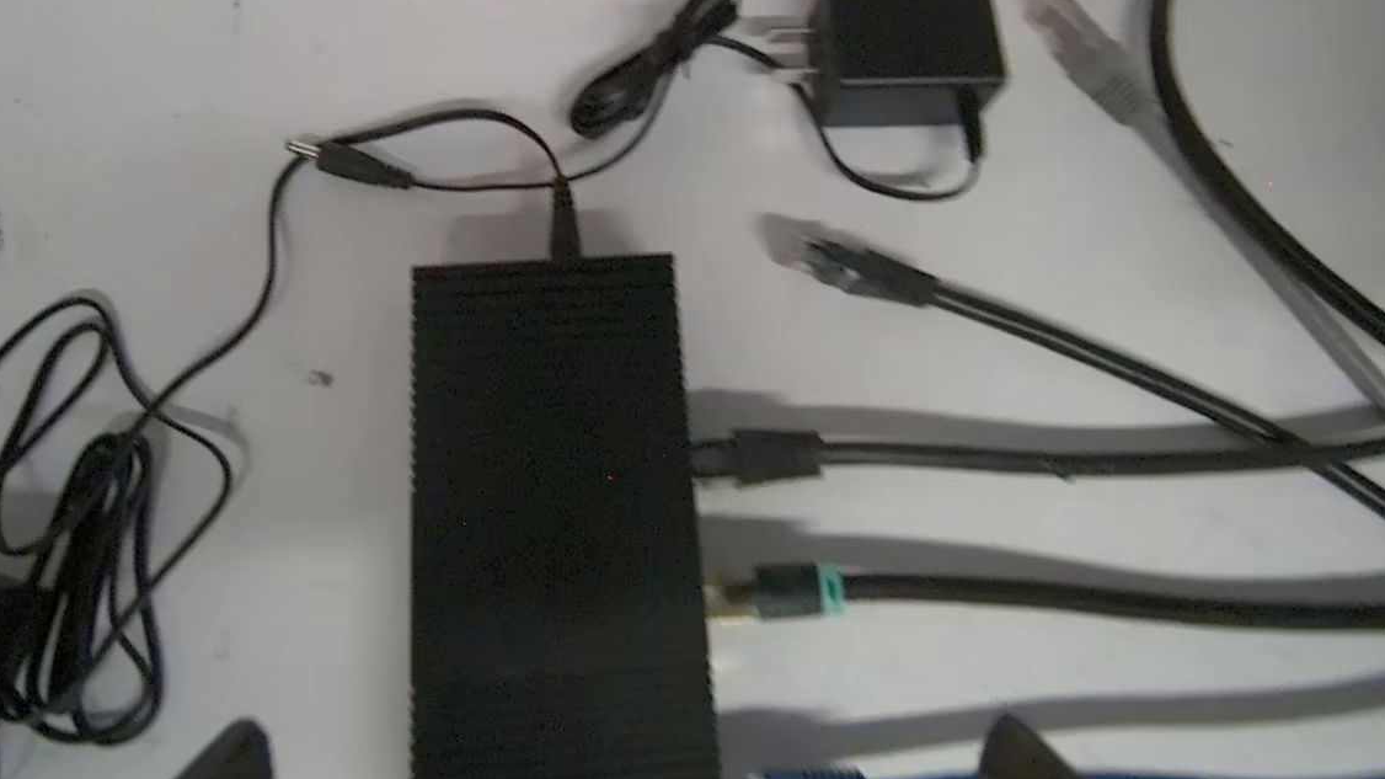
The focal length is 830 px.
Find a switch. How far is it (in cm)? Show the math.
Position in the image: (554, 585)
Opposite edges: (410, 627), (703, 599)
Span in pixels = sqrt((703 - 410)**2 + (627 - 599)**2) = 294 px
Physical span ~ 6.5 cm
Depth = focal length * physical span / span in pixels = 830 * 6.5 / 294 = 18.4 cm
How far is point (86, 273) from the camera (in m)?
0.227
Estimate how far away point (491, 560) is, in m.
0.186
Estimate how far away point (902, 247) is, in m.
0.242
